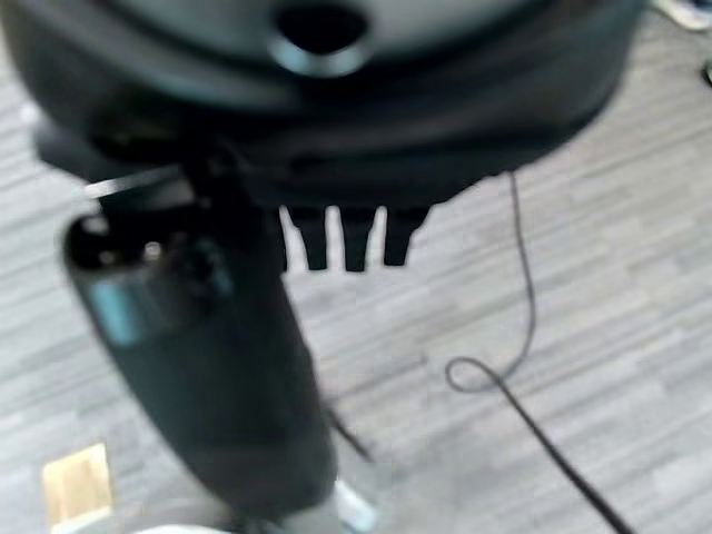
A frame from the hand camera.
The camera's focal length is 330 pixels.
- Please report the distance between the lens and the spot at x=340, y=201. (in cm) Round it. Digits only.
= 7
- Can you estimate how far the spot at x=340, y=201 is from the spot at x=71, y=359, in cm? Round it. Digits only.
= 95
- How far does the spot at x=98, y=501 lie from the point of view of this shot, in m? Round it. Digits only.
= 0.64
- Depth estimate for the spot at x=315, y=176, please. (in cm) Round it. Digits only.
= 6
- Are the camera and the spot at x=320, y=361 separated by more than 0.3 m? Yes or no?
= yes
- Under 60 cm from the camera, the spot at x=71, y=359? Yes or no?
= no
